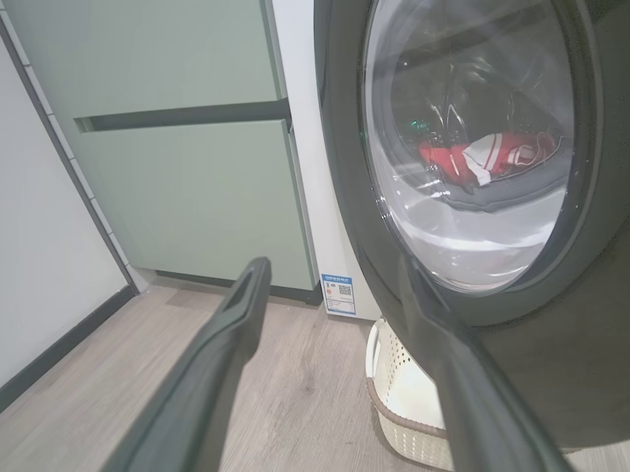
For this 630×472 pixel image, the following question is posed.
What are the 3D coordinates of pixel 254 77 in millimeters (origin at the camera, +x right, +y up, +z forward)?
(-97, 261, 549)

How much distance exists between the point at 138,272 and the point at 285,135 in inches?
29.18

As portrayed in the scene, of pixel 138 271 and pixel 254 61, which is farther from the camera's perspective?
pixel 138 271

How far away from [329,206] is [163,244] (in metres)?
0.519

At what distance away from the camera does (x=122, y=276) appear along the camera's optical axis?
1.027 metres

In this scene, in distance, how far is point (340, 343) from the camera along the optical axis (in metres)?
0.742

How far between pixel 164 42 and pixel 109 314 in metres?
0.773

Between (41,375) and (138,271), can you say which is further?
(138,271)

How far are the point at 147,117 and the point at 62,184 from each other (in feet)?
1.107

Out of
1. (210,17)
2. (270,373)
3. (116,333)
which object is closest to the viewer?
(210,17)

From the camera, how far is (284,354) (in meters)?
0.744

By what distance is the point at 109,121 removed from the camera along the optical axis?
2.468 feet

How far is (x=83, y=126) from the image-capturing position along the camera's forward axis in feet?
2.569

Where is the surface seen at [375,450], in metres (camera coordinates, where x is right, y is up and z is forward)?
(0.101, -0.365, 0.522)

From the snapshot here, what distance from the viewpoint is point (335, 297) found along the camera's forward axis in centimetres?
74.7

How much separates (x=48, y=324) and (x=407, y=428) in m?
0.898

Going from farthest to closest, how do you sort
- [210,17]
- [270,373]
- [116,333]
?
[116,333] → [270,373] → [210,17]

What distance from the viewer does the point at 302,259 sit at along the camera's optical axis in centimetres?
73.0

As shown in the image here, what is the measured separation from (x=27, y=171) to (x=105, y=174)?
0.501 ft

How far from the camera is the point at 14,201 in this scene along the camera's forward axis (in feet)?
2.477

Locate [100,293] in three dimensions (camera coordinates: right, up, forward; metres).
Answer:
(-0.615, -0.166, 0.965)

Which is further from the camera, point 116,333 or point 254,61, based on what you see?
point 116,333

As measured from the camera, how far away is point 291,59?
0.500 metres
